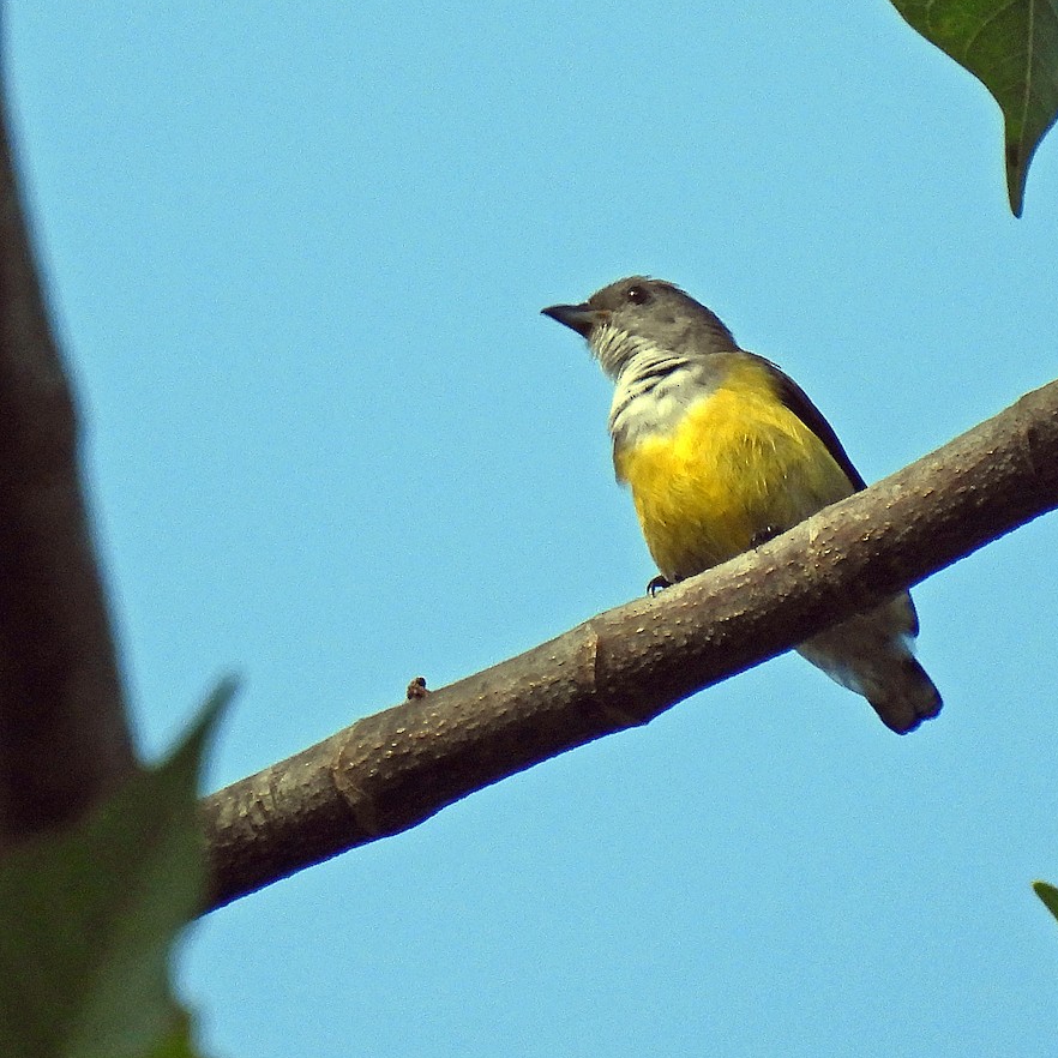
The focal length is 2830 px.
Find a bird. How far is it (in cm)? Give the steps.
Position in the image: (735, 469)
Endpoints: (602, 293), (921, 720)
Span in the image = √((921 − 602)² + (720 − 293)²) = 533 px
True span ≈ 8.8 cm
Distance = focal length × true span ÷ span in the image = 2830 × 8.8 ÷ 533 = 46.7 cm
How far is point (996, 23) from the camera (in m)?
0.24
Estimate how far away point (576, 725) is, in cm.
28.7
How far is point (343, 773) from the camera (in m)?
0.28
